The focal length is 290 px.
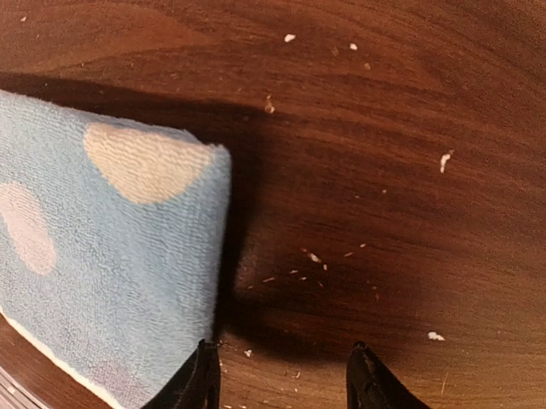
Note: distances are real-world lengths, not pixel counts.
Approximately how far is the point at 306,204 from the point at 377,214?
0.94 inches

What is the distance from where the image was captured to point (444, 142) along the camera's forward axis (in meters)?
0.085

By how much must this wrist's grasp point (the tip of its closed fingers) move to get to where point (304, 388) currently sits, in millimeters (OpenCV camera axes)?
(10, 26, 14)

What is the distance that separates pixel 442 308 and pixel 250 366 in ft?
0.266

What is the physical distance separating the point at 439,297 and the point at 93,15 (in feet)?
0.617

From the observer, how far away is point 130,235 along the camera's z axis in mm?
93

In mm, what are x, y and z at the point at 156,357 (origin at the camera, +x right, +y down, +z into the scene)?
(-51, 66, 103)

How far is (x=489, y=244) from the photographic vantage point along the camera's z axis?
0.288ft

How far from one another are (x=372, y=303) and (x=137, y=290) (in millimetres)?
88

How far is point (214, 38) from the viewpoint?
0.089 metres

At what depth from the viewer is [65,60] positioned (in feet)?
0.322

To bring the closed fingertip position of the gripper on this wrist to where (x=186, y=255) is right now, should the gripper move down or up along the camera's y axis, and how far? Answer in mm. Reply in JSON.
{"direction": "up", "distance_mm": 37}

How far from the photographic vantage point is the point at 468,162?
85mm

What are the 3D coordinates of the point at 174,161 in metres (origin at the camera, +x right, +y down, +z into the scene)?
(-0.032, -0.013, 0.085)

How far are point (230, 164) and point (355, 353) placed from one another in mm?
74

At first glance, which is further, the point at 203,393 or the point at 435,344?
the point at 435,344

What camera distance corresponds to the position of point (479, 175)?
3.34 inches

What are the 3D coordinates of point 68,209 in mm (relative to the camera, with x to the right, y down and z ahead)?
(-83, 3, 95)

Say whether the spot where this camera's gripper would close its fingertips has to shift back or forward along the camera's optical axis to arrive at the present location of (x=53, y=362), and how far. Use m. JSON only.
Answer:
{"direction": "forward", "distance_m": 0.039}

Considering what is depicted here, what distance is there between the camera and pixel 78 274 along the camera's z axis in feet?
0.334

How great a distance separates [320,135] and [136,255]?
0.076 meters

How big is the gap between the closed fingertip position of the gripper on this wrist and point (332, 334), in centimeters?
2.2

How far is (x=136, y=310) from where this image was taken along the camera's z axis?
10.0 cm

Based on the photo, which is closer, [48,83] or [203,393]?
[203,393]
